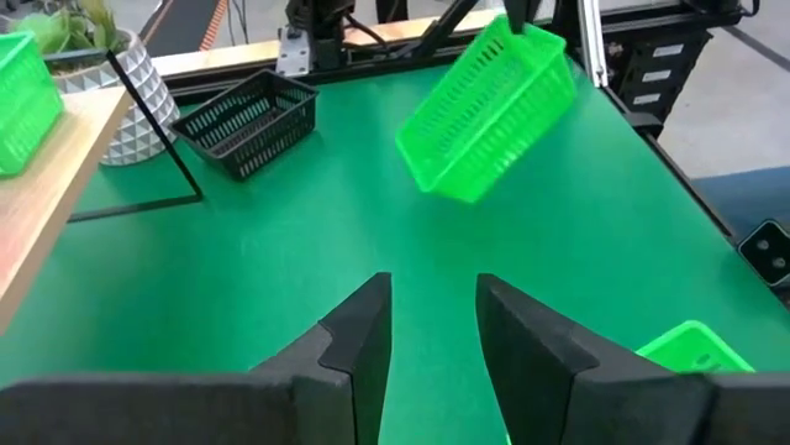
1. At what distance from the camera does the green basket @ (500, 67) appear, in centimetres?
37.8
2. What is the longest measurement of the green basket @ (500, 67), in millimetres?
163
